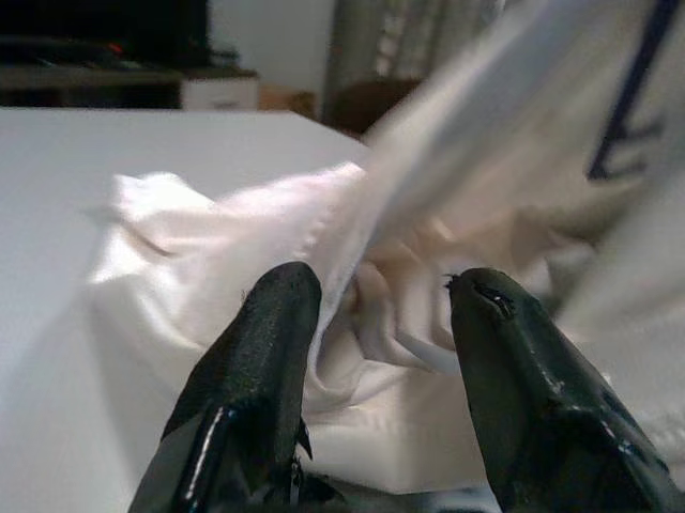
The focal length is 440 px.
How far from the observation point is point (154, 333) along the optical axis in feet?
0.704

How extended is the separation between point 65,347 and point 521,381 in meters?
0.218

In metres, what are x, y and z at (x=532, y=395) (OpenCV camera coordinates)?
(0.027, 0.020, 0.063)

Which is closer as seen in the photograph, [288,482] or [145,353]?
[288,482]

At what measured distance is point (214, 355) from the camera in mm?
68

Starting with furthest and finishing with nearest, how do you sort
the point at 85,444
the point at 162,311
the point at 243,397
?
the point at 162,311 > the point at 85,444 > the point at 243,397

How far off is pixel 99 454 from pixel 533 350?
6.59 inches

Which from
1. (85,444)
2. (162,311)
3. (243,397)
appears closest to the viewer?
(243,397)

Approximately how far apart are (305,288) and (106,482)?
0.126 meters

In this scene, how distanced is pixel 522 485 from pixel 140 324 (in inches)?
8.01

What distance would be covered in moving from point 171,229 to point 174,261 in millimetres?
37

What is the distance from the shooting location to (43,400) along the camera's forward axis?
0.183m

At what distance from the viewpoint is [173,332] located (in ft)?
0.698

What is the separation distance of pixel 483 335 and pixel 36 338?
223 millimetres

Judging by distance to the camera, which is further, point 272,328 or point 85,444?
point 85,444

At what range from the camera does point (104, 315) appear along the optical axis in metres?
0.231

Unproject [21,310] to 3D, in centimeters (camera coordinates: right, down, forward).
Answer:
(-17.0, 2.8, 22.8)

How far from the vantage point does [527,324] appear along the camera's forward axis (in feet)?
0.237

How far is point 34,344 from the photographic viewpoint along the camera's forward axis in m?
0.209

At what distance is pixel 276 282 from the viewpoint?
0.086 metres

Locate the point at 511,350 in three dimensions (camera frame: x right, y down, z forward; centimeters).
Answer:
(2.6, 1.5, 7.0)

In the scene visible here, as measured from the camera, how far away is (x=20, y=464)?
157 millimetres

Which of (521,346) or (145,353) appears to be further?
(145,353)
